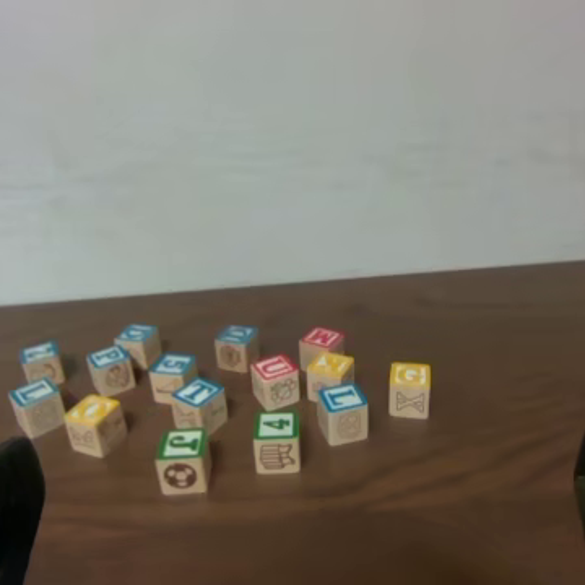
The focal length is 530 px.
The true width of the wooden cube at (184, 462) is 3.4 centimetres.
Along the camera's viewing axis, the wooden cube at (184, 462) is 33.8 centimetres out.
